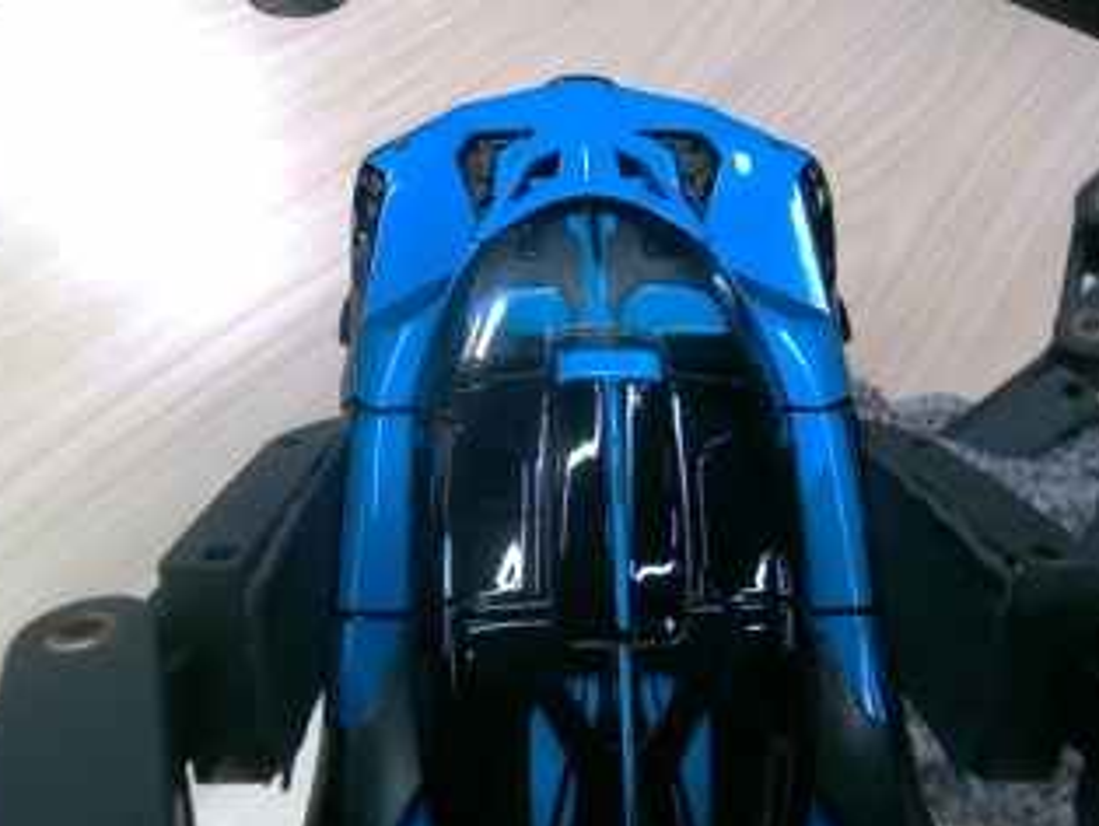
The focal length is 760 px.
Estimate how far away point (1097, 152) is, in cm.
32.2
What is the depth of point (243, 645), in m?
0.06
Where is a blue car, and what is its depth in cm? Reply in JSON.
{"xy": [610, 677], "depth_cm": 6.7}
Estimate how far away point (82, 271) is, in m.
0.26
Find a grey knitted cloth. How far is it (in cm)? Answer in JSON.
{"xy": [1097, 467], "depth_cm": 11.2}
